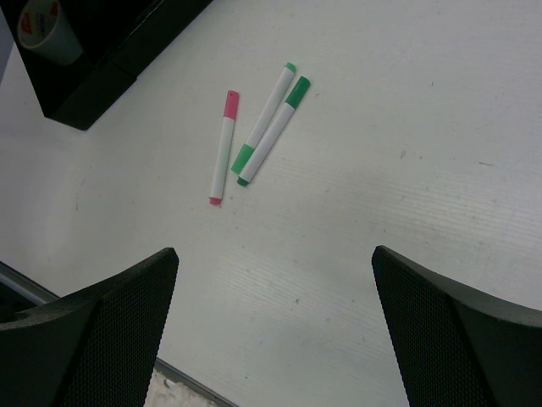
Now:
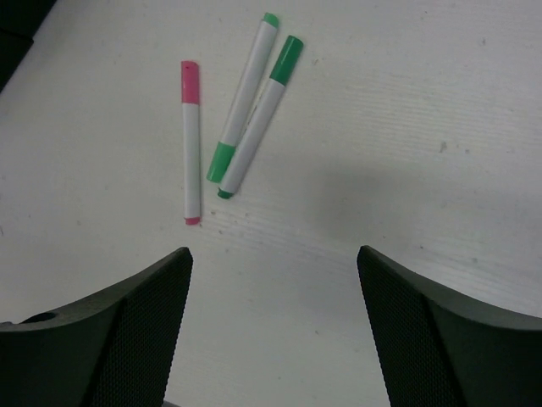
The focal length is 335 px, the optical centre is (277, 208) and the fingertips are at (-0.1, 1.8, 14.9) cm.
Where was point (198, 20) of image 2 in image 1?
[244, 67]
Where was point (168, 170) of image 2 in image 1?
[205, 165]
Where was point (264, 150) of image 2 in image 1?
[275, 152]
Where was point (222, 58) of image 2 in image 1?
[255, 90]
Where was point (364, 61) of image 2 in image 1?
[350, 95]
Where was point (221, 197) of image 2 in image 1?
[239, 183]
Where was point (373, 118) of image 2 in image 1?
[354, 133]
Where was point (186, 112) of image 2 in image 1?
[225, 123]
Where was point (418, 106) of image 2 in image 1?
[386, 126]
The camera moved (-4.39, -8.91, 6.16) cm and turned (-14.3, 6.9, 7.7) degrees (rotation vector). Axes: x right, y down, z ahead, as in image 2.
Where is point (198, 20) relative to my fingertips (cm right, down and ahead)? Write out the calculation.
Match in image 1: (244, 67)
Lens distortion: small
Without the rotation = (244, 67) rotated by (14.3, -6.9, -7.7) degrees = (165, -41)
Shift in y = -41 - 20 = -61 px
Pixels from centre = -41 - 208 = -249 px
Depth = (focal length * move down - pixels from centre * move ahead) / shift = (335 * (-8.91) - (-249) * 6.16) / (-61) = (-2984.85 - (-1533.84)) / (-61) = -1451.01 / (-61) = 23.8 cm
Right of the camera ~ -5.7 cm
Down from the camera ~ -13.5 cm
Offset = (right, down, depth) - fingertips = (-5.7, -13.5, 23.8) - (-0.1, 1.8, 14.9) = (-5.6, -15.3, 8.9) cm
Between the fingers? no
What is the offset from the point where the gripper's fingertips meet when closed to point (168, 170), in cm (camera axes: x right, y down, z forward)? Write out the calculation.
Match in image 1: (205, 165)
Lens distortion: small
Without the rotation = (205, 165) rotated by (14.3, -6.9, -7.7) degrees = (143, 86)
Shift in y = 86 - 170 = -84 px
Pixels from centre = 86 - 208 = -122 px
Depth = (focal length * move down - pixels from centre * move ahead) / shift = (335 * (-8.91) - (-122) * 6.16) / (-84) = (-2984.85 - (-751.52)) / (-84) = -2233.33 / (-84) = 26.6 cm
Right of the camera = (x - centre x) * depth / focal length = (168 - 277) * 26.6 / 335 = -8.7 cm
Down from the camera = (y - centre y) * depth / focal length = (170 - 208) * 26.6 / 335 = -3.0 cm
Offset = (right, down, depth) - fingertips = (-8.7, -3.0, 26.6) - (-0.1, 1.8, 14.9) = (-8.6, -4.8, 11.7) cm
Between the fingers? no
